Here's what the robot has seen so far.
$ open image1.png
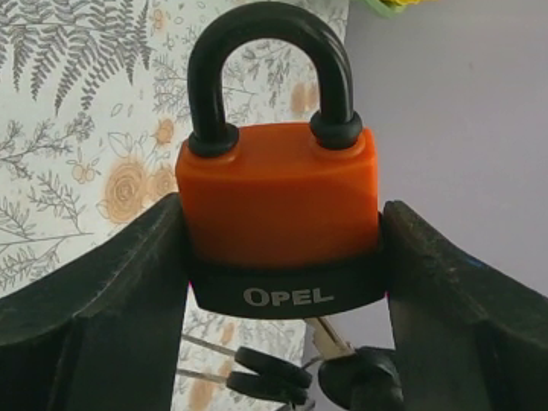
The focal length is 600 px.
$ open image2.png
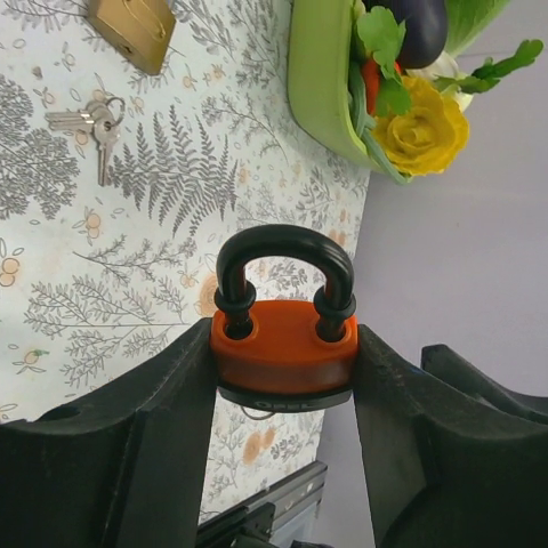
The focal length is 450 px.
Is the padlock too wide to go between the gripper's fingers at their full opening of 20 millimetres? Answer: yes
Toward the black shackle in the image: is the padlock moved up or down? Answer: up
